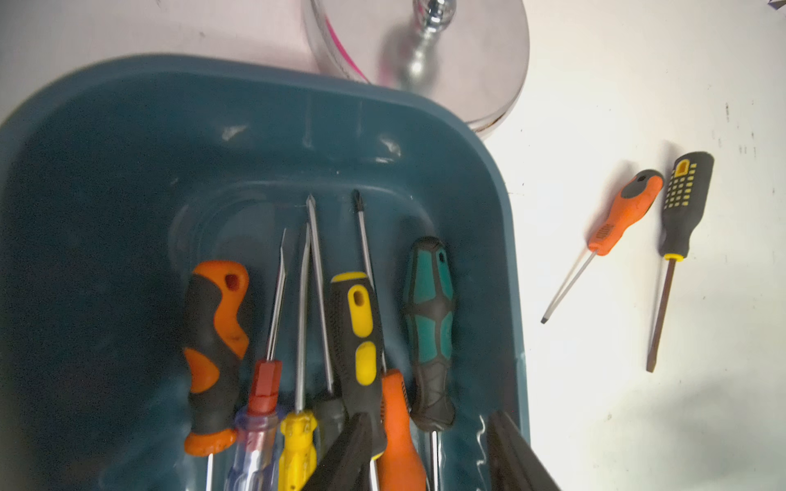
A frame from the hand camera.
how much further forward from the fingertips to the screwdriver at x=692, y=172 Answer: The screwdriver at x=692, y=172 is 0.198 m ahead.
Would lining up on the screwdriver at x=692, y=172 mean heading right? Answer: Yep
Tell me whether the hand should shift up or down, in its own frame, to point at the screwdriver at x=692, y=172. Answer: Go up.
